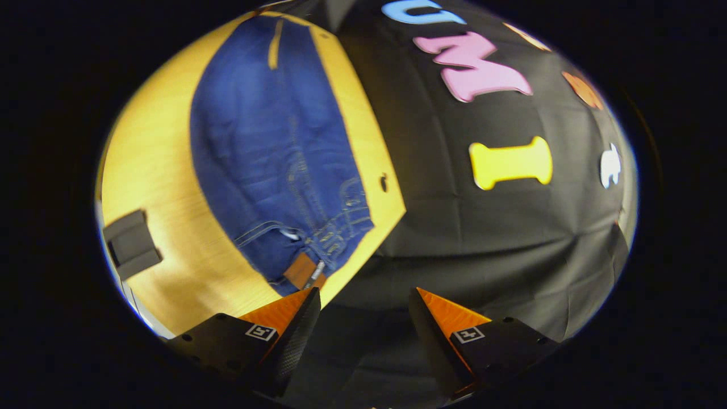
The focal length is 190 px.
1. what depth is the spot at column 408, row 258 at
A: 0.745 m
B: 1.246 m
A
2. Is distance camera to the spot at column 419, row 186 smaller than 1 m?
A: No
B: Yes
B
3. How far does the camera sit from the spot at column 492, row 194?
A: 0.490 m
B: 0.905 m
A
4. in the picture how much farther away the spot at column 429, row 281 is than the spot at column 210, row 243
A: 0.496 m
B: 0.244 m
A
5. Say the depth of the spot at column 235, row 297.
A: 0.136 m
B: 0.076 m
A
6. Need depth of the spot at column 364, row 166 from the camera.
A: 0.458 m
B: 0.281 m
A
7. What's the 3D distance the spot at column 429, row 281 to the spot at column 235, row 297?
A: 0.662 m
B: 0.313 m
A
